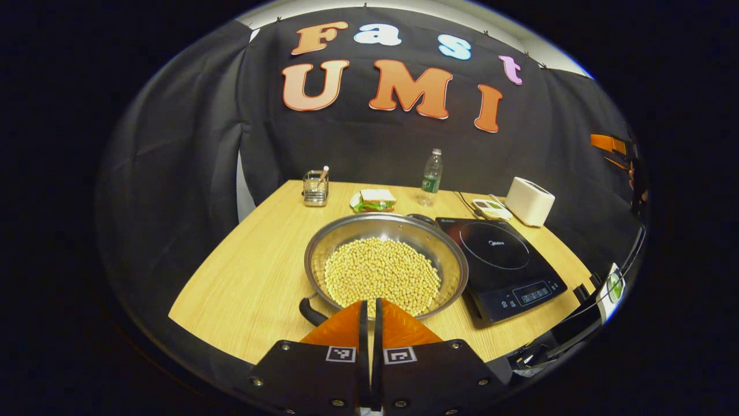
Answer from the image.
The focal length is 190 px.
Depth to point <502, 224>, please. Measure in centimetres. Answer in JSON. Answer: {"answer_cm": 46.1}
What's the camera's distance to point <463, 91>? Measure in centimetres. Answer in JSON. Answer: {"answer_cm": 58.3}
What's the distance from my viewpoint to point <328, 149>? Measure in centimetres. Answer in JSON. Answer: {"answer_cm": 77.4}
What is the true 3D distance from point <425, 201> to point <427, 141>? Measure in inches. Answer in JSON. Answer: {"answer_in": 12.9}
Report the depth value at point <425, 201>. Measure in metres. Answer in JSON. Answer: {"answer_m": 0.640}
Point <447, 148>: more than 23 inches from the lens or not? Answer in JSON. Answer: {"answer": true}
